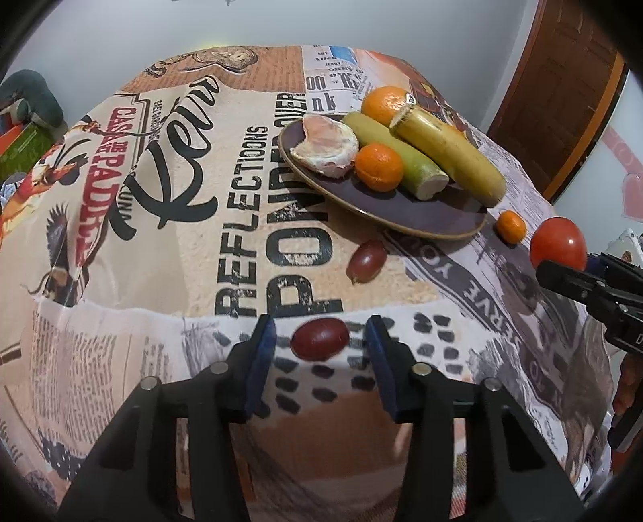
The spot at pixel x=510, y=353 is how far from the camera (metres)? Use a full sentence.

Seen from the camera, the spot at pixel x=510, y=353 lies at a depth of 0.122 m.

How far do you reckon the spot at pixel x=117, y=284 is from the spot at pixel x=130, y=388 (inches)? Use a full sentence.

The Euclidean distance from the spot at pixel x=117, y=284 to the spot at pixel x=130, y=388 measures 2.6 in.

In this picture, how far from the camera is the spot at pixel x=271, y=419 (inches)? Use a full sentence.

The camera sees the spot at pixel x=271, y=419 at a depth of 3.7 in.

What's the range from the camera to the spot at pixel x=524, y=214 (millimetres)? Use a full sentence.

The distance between the lens and the spot at pixel x=524, y=214 is 225 mm.

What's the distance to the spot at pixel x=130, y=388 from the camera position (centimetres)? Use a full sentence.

The distance from the camera to the spot at pixel x=130, y=388 is 8.0 cm.

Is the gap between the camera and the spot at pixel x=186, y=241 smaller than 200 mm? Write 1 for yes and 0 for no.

1

